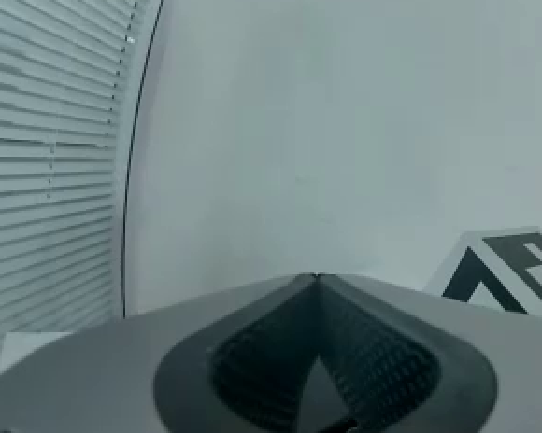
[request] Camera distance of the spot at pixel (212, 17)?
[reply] I'd estimate 613 millimeters.
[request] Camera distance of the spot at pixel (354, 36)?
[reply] I'd estimate 582 millimeters.
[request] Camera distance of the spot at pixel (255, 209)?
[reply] I'd estimate 690 millimeters.
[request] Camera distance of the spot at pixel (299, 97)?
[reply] I'd estimate 630 millimeters.
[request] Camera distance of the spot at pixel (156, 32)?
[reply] I'd estimate 496 millimeters.
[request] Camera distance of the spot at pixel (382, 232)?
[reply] I'd estimate 674 millimeters.
